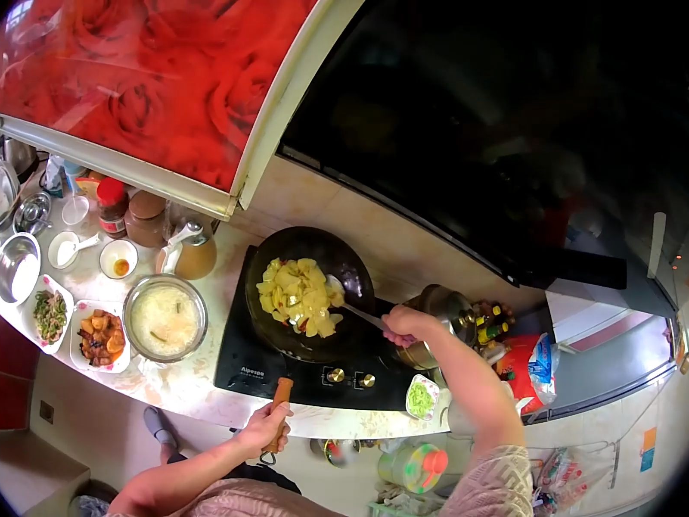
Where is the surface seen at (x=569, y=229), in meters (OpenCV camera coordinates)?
(0.845, -0.106, 0.717)

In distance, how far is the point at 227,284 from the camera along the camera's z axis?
657mm

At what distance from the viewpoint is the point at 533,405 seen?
2.068ft

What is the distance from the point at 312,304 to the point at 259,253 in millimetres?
185

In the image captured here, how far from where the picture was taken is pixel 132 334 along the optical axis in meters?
0.429

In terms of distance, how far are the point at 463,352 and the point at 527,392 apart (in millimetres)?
624

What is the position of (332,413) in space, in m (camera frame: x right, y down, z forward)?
(-0.027, 0.421, 0.632)

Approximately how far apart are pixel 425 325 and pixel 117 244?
739mm

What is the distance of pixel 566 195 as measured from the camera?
0.687 m

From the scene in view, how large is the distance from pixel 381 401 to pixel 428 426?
19.6 cm

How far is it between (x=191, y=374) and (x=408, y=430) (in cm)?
66.5

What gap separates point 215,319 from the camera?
591 mm

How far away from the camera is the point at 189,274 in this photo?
23.43 inches

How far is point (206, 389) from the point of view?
51.0 cm

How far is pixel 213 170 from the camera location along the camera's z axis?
170mm

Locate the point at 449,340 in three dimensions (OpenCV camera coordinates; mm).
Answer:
(164, 127, 377)

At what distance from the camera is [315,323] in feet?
2.108

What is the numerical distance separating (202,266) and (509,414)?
28.36 inches
